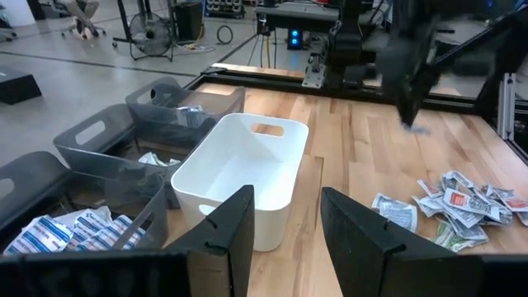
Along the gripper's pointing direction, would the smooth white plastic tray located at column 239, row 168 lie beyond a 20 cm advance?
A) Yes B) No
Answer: A
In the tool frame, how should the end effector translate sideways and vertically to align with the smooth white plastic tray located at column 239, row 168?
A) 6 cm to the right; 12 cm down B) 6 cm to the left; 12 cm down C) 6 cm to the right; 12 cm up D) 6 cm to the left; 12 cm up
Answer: B
